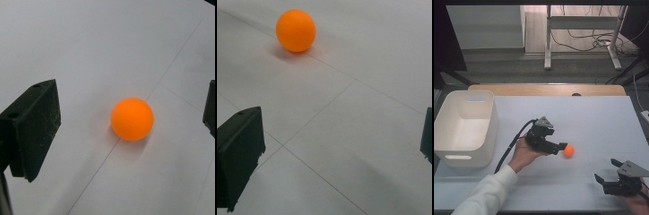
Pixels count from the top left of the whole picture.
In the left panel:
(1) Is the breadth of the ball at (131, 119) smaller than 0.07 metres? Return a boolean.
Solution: true
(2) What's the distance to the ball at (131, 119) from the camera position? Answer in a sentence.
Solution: Along the camera's viewing axis, the ball at (131, 119) is 16.7 centimetres out.
